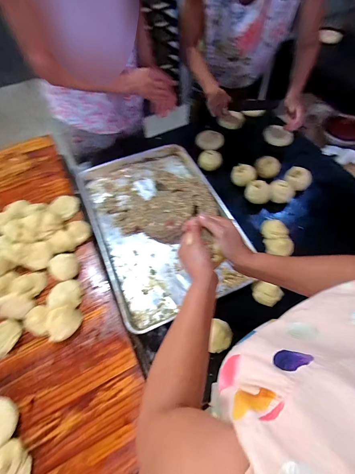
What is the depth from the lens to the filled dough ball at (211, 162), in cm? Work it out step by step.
Opposite edges: (197, 160), (222, 160)
Actual span parallel to the image plane ≈ 9.5 cm
Span in the image = 222 − 197 = 25 px
Focal length ≈ 240 px
Distance = focal length × actual span / span in the image = 240 × 9.5 / 25 = 91.2 cm
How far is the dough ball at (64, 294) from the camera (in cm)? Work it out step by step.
Opposite edges: (48, 295), (82, 294)
Actual span parallel to the image plane ≈ 9.2 cm
Span in the image = √((82 − 48)² + (295 − 294)²) = 34 px
Distance = focal length × actual span / span in the image = 240 × 9.2 / 34 = 64.9 cm
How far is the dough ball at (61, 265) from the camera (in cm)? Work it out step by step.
Opposite edges: (47, 267), (79, 267)
Actual span parallel to the image plane ≈ 8.9 cm
Span in the image = 79 − 47 = 32 px
Distance = focal length × actual span / span in the image = 240 × 8.9 / 32 = 66.8 cm
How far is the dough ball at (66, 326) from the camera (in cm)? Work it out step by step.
Opposite edges: (45, 322), (82, 322)
Actual span parallel to the image plane ≈ 9.2 cm
Span in the image = 82 − 45 = 37 px
Distance = focal length × actual span / span in the image = 240 × 9.2 / 37 = 59.7 cm
